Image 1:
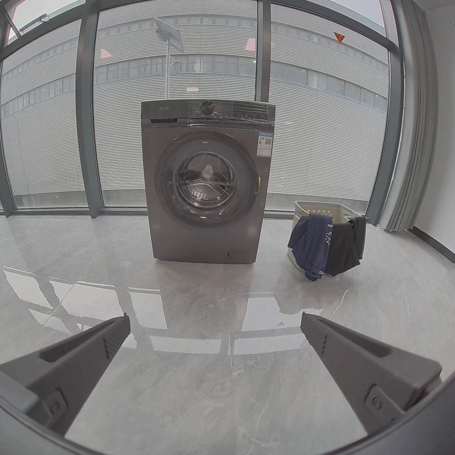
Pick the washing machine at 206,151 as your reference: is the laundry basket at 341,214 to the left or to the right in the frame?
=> Right.
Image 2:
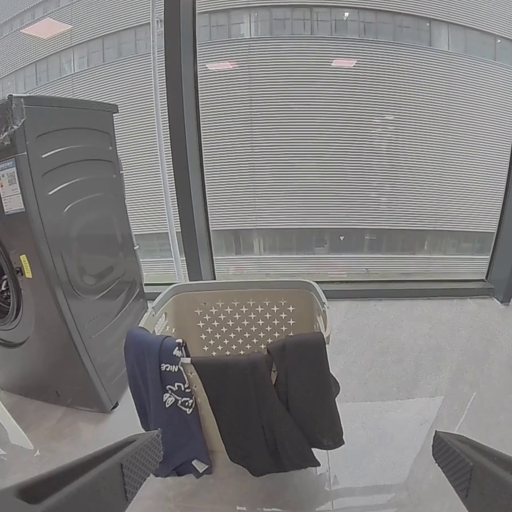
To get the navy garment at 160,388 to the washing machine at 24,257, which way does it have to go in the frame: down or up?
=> Up.
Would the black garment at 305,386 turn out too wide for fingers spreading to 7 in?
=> No.
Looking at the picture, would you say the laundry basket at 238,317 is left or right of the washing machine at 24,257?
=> Right.
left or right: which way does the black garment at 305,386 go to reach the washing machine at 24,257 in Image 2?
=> Left.
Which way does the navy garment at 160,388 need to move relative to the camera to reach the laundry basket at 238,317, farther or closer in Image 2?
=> Farther.
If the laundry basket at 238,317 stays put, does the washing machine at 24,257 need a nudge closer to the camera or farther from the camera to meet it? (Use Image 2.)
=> Farther.
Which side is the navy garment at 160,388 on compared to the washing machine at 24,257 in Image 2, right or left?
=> Right.
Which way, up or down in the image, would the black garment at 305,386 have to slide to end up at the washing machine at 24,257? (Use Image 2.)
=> Up.
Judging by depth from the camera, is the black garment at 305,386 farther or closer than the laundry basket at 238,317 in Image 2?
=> Closer.
